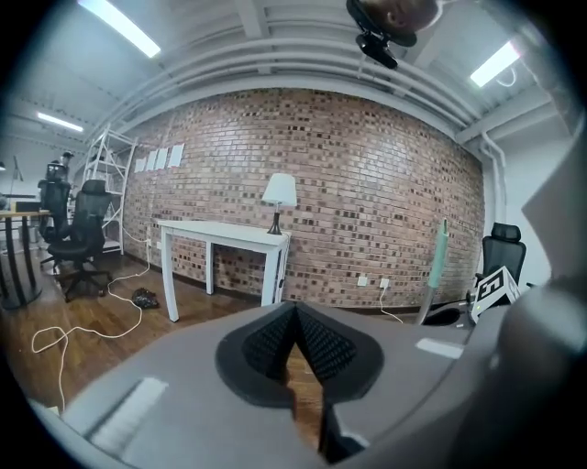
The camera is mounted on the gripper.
- For this image, determine the depth of the point at (312,176). [metres] Roughly is fine.
- about 1.2 m
- Estimate the real-world distance between the point at (245,267) and the point at (391,137). [metres] Roughly is fine.
- about 2.0 m
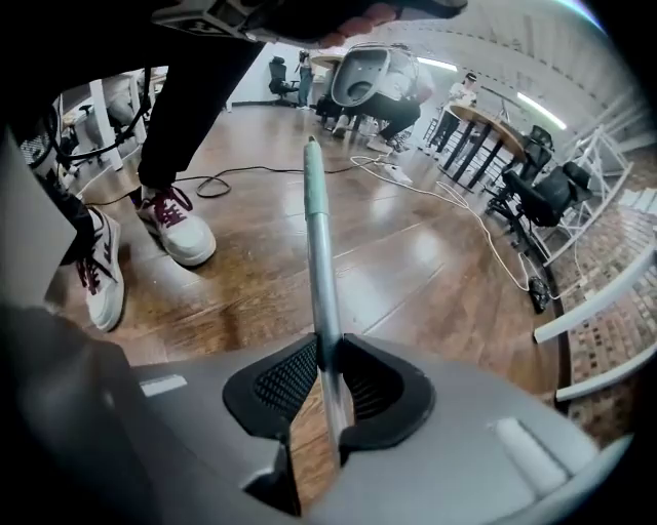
- For this image, determine the depth of the point at (387,241). [metres] Roughly is fine.
- about 0.4 m
- Estimate the real-world distance between the point at (432,269) and the point at (316,125). [metres] Roughly is fine.
- about 1.6 m
